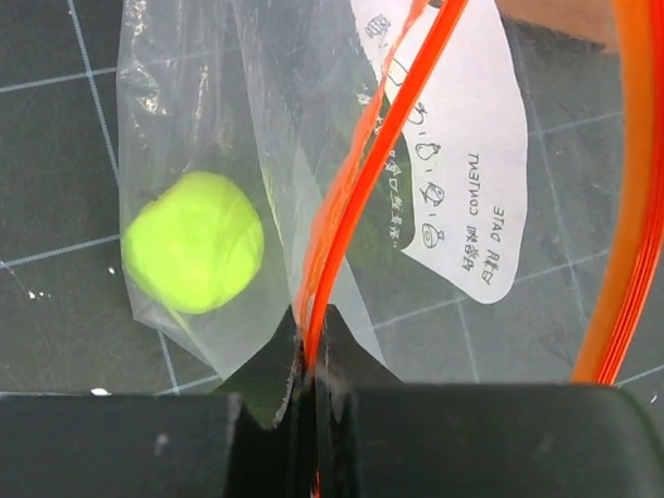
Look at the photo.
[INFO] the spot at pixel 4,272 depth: 306 millimeters
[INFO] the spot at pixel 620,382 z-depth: 411 millimeters
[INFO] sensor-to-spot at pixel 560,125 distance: 401 millimeters
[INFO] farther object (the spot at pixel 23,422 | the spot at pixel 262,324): the spot at pixel 262,324
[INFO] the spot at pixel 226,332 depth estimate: 329 millimeters
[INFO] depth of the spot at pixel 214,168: 323 millimeters
